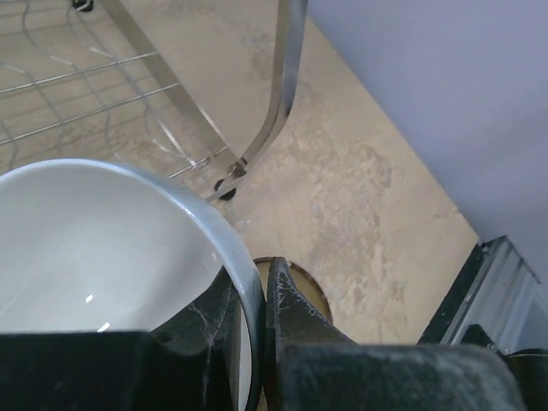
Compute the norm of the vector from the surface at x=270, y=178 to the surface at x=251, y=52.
194 mm

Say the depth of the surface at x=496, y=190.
585 mm

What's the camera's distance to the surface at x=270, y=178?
446 mm

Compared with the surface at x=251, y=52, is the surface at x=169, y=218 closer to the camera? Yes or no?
Yes

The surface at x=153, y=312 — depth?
160 mm

